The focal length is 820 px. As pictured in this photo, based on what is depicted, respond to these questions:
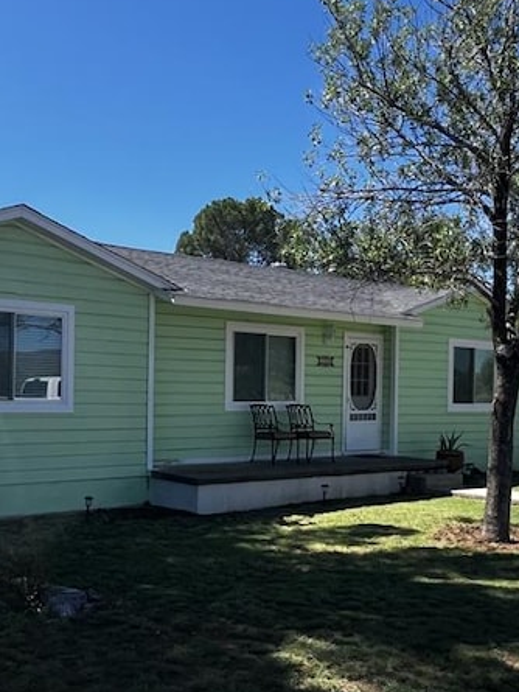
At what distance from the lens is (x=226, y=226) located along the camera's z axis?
4075cm

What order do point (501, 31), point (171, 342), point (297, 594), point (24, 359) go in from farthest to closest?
point (171, 342) → point (24, 359) → point (501, 31) → point (297, 594)

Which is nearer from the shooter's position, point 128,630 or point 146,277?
point 128,630

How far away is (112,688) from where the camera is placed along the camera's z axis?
13.3 ft

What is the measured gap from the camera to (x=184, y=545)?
8.08m

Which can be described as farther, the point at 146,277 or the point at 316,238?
the point at 146,277

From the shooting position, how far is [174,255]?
1530 cm

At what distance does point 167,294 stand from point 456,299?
11.9 feet

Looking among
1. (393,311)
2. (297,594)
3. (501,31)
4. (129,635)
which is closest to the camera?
(129,635)

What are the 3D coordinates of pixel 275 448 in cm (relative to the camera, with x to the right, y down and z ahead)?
(24, 158, 1249)

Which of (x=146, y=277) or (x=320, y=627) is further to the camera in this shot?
(x=146, y=277)

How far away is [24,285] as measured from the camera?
31.5 feet

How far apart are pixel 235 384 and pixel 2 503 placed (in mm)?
4041

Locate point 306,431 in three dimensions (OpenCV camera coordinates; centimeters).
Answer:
(72, 134, 1270)

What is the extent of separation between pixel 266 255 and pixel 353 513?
98.9 ft

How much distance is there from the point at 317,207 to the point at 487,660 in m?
5.14

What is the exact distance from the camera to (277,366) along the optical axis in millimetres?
12753

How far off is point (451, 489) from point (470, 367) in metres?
3.50

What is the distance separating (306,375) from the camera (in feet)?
42.8

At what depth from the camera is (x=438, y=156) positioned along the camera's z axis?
844 centimetres

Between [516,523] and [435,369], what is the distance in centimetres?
569

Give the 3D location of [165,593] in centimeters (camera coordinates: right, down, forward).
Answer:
(-71, 188, 606)

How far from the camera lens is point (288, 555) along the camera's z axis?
763 cm
